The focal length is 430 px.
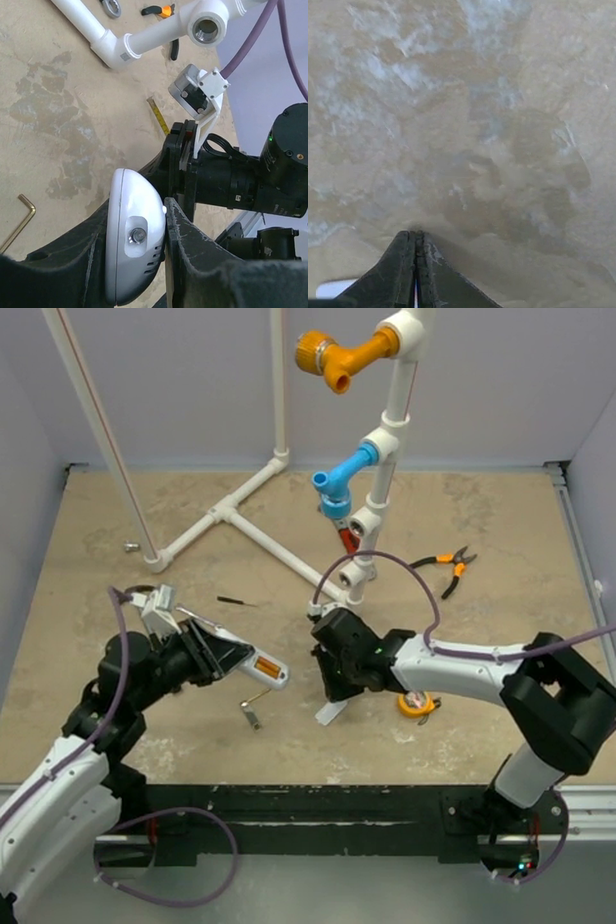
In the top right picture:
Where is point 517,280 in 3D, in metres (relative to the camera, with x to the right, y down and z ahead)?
(0.019, 0.045, 0.153)

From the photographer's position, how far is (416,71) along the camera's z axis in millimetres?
133

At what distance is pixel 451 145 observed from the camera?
140 millimetres

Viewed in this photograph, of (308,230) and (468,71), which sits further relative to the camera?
(308,230)

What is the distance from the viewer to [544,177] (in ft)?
0.460

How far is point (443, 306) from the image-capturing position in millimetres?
79

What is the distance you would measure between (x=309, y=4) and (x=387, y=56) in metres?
0.029

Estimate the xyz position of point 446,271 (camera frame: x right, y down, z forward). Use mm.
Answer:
(-4, 28, 101)

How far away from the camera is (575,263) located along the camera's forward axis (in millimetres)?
148

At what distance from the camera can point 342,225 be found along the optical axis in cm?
15.3

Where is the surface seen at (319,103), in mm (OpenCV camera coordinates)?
(-48, -17, 139)

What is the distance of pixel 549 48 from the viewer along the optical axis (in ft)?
0.420

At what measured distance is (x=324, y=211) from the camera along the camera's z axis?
15.2 centimetres

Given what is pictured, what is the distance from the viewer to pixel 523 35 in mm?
127

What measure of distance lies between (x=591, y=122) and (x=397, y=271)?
74 millimetres

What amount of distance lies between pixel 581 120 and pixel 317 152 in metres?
0.088

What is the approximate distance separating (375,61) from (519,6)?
0.153ft

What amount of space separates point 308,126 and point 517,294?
95 millimetres

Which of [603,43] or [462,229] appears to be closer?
[603,43]

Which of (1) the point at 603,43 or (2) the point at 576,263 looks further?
(2) the point at 576,263
